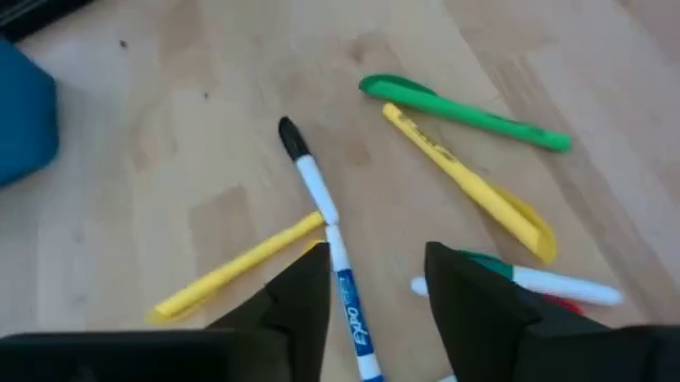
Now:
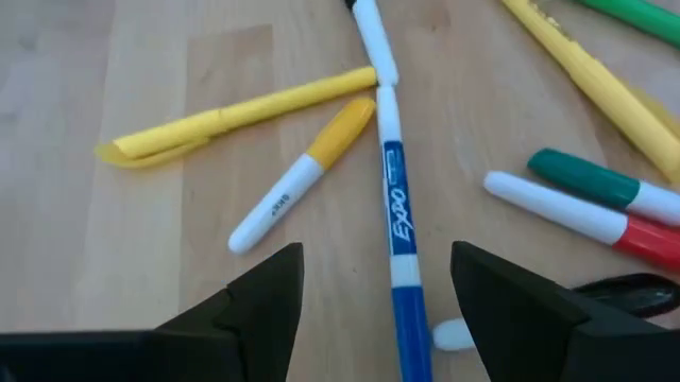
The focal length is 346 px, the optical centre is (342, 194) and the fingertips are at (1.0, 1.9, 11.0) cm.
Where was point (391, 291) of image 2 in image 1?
out of view
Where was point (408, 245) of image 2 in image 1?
[366, 348]
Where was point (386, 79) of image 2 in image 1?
[330, 219]
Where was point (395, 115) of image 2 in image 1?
[342, 247]
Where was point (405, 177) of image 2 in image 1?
[356, 296]
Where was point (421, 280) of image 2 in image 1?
[380, 371]
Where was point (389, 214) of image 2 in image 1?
[349, 328]
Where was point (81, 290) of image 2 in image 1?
out of view
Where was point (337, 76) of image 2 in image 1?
[296, 224]
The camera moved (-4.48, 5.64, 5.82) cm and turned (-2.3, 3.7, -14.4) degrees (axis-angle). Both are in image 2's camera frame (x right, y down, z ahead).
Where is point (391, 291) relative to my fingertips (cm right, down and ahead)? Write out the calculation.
Same point in image 1: out of view, so can't triangulate
Depth by eye ≈ 12.7 cm
Right of the camera = (x − centre x) × depth ÷ focal length = (391 − 342) × 12.7 ÷ 346 = 1.8 cm
Down from the camera = (y − centre y) × depth ÷ focal length = (291 − 194) × 12.7 ÷ 346 = 3.6 cm
From the fingertips = (right, down, depth) − fingertips = (1.8, 3.6, 12.7) − (1.0, 1.9, 11.0) = (0.8, 1.7, 1.7) cm
Between the fingers? no
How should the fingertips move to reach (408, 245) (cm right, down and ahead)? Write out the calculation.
Same point in image 1: (366, 348)
Lens distortion: small
Corrected for the turn = (366, 348) rotated by (2.3, -3.7, 14.4) degrees = (307, 330)
Shift in x = 307 − 408 = -101 px
Pixels from centre = 307 − 342 = -35 px
Depth = (focal length × move right − pixels from centre × move ahead) ÷ shift = (346 × (-4.48) − (-35) × 5.82) ÷ (-101) = (-1550.08 − (-203.7)) ÷ (-101) = -1346.38 ÷ (-101) = 13.3 cm
Right of the camera = (x − centre x) × depth ÷ focal length = (408 − 342) × 13.3 ÷ 346 = 2.5 cm
Down from the camera = (y − centre y) × depth ÷ focal length = (245 − 194) × 13.3 ÷ 346 = 2.0 cm
From the fingertips = (right, down, depth) − fingertips = (2.5, 2.0, 13.3) − (1.0, 1.9, 11.0) = (1.5, 0.1, 2.3) cm
Between the fingers? no
